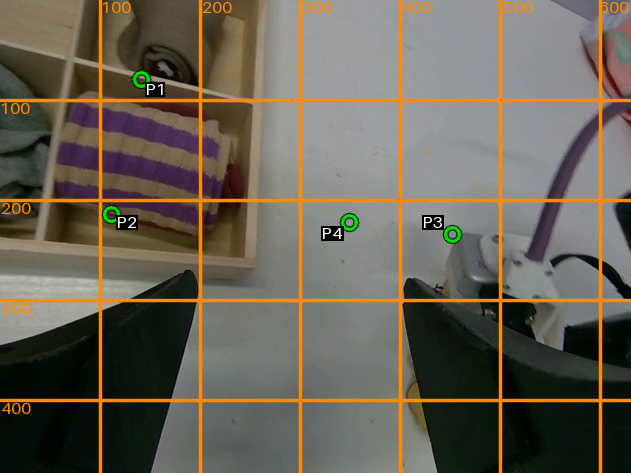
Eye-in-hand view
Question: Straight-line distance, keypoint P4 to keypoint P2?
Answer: approximately 0.180 m

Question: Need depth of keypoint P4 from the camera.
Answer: approximately 0.327 m

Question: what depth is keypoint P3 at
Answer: approximately 0.371 m

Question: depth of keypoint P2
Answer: approximately 0.224 m

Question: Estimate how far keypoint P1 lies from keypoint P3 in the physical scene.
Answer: approximately 0.290 m

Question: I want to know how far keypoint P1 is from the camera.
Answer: approximately 0.232 m

